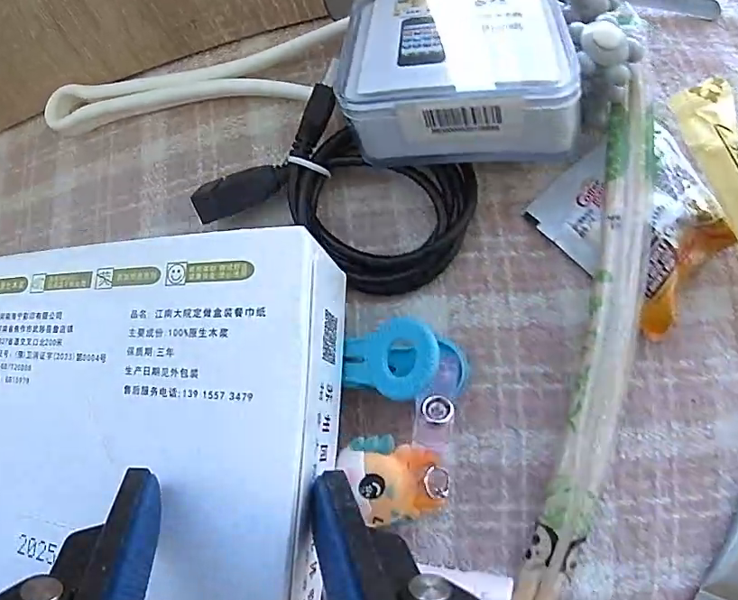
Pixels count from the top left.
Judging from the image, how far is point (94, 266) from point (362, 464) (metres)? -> Straight line: 0.092 metres.
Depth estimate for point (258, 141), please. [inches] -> Estimated at 7.9 inches.
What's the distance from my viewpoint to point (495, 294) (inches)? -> I'd say 6.6 inches.
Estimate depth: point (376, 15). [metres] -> Its depth is about 0.167 metres.
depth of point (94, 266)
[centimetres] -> Approximately 14.0 centimetres.
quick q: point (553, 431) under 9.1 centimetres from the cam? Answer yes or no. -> No.
